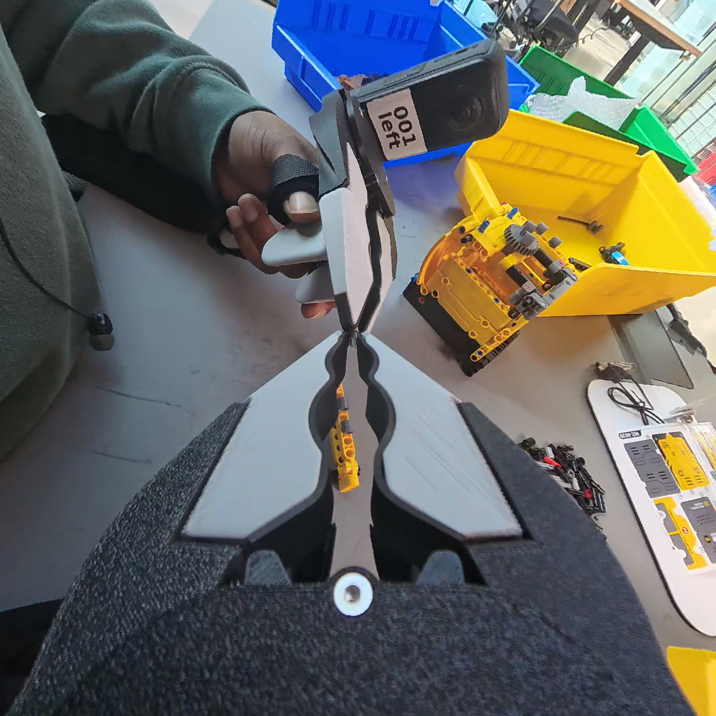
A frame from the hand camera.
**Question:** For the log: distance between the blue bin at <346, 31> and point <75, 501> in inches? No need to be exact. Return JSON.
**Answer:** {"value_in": 24}

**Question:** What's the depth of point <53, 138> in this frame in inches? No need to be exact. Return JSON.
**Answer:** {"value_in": 11}

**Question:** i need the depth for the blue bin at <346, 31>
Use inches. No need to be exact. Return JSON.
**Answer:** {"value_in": 19}

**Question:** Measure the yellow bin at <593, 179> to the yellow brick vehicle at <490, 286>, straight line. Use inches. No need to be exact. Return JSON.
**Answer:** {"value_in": 14}

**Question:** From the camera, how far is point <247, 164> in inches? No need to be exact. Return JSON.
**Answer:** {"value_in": 9}

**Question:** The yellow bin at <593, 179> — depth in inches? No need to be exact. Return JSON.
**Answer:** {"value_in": 20}

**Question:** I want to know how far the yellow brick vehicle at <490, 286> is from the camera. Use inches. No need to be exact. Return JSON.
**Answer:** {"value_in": 11}

